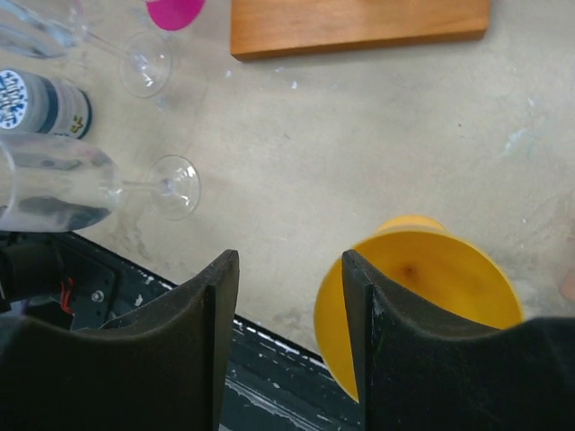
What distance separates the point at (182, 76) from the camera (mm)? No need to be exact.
363 millimeters
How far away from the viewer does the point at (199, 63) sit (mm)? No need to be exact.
355 millimeters
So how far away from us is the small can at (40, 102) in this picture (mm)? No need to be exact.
351 millimeters
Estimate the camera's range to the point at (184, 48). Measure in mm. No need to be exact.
360 millimeters
